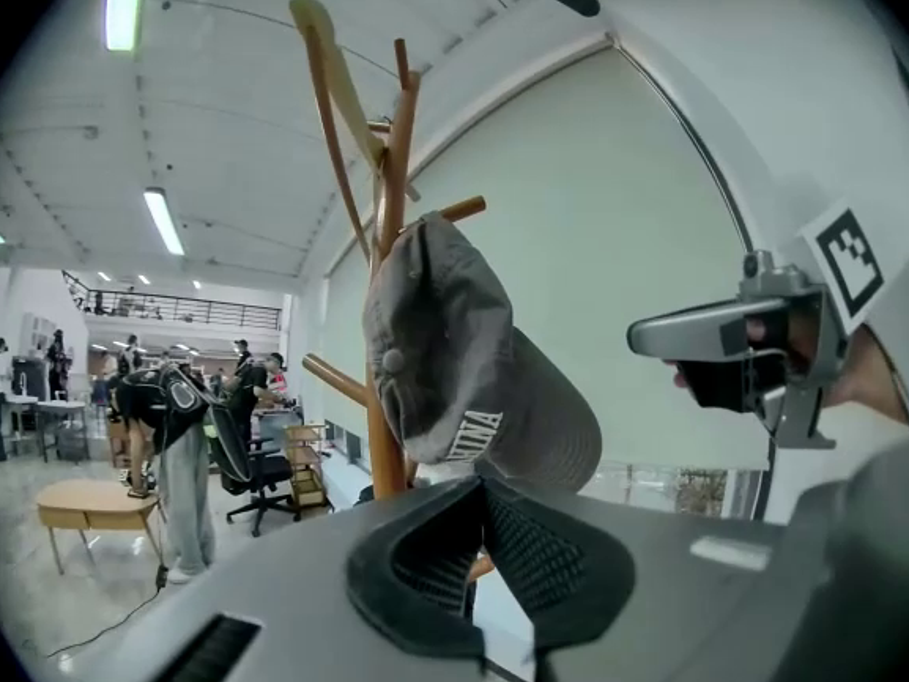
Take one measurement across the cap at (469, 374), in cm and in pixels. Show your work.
Real span ≈ 12.7 cm
Opposite edges: (392, 430), (524, 336)
Span in the image = √((524 − 392)² + (430 − 336)²) = 162 px
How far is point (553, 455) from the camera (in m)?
0.179
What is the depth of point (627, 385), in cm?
56.2
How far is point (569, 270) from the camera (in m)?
0.687
